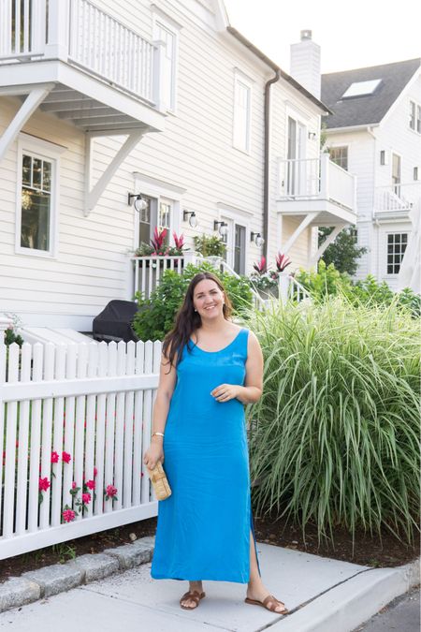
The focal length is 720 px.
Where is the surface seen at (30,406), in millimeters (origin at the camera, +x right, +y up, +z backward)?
(-1026, -517, -4109)

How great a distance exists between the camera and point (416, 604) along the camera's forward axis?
4254 mm

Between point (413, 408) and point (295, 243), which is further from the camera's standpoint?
point (295, 243)

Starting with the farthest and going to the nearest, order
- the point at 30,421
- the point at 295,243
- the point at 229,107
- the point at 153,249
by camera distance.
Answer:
1. the point at 295,243
2. the point at 229,107
3. the point at 153,249
4. the point at 30,421

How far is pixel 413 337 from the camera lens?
530 centimetres

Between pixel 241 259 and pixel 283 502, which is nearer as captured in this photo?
pixel 283 502

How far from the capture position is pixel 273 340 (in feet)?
17.4

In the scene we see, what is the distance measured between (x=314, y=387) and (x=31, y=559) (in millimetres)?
1999

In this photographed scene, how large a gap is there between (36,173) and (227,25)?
6213 mm

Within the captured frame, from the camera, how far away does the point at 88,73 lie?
8609 mm

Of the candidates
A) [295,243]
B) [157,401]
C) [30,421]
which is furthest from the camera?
[295,243]

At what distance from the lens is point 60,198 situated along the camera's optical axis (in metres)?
10.0

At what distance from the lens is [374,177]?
24.7 meters

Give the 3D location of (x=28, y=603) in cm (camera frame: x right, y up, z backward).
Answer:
(-89, -141, -353)

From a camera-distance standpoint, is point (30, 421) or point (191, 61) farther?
point (191, 61)

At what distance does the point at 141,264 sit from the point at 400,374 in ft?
23.3

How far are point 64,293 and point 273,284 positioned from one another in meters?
3.36

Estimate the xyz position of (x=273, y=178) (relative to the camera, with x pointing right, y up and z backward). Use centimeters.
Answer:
(144, 315, -1650)

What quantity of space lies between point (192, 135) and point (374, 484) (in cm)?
976

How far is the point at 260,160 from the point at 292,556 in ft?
41.1

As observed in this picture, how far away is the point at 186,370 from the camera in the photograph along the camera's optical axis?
3.63m

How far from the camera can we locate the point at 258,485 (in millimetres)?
5152

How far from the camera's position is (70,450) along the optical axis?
4184mm
